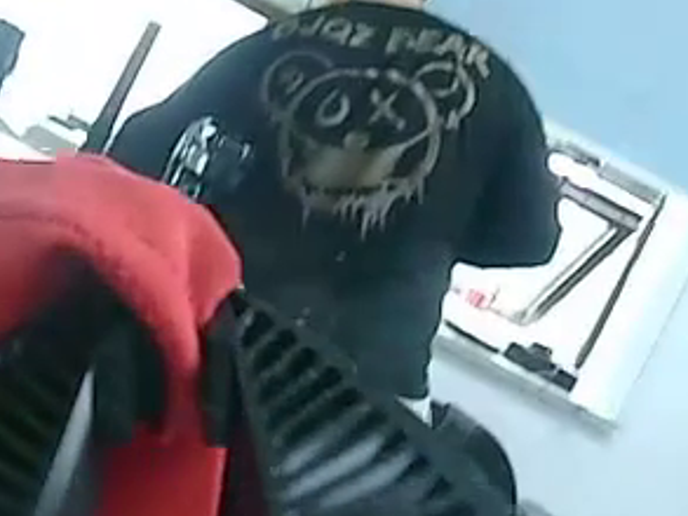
**Question:** Give me the range from the camera to the point at (x=538, y=348).
**Answer:** It's roughly 2.61 meters from the lens.

**Question:** Estimate the camera's range to the point at (x=513, y=367).
**Answer:** Approximately 2.60 meters.

**Question:** Estimate how far from the lens the point at (x=616, y=130) is.
**Answer:** The depth is 2.50 meters.

